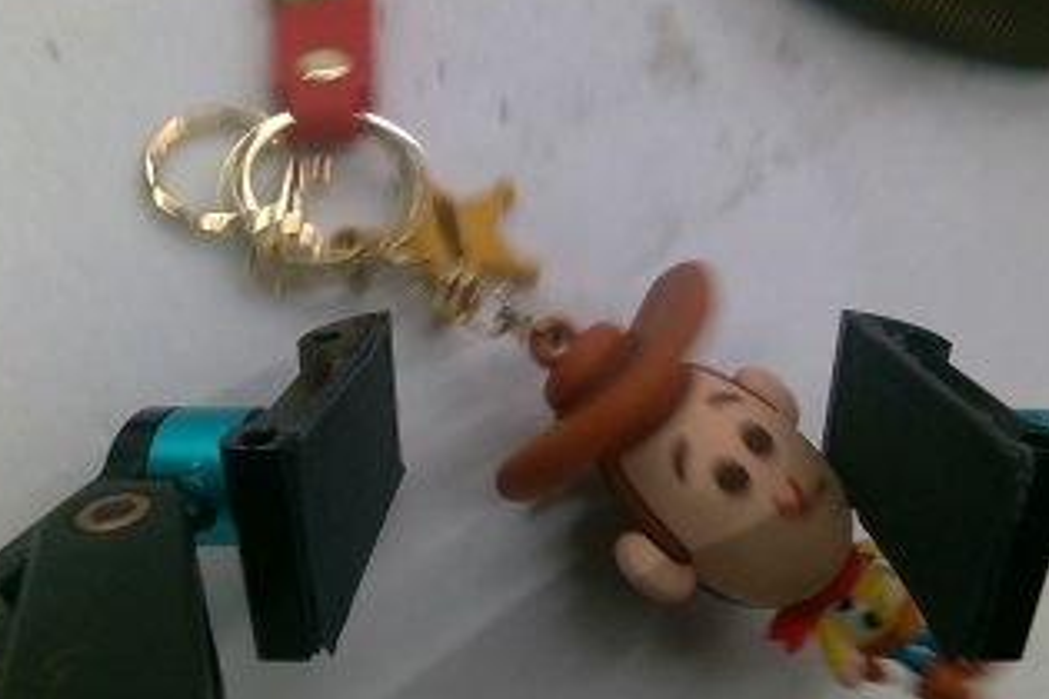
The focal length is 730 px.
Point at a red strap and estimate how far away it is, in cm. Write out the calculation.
Position in the image: (318, 81)
Opposite edges: (274, 49), (371, 49)
Apparent size = 371 − 274 = 97 px
Actual size ≈ 1.6 cm
Distance = focal length × actual size / apparent size = 730 × 1.6 / 97 = 12.0 cm
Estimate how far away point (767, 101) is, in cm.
15.8
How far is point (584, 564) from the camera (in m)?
0.109
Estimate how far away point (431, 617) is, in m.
0.101
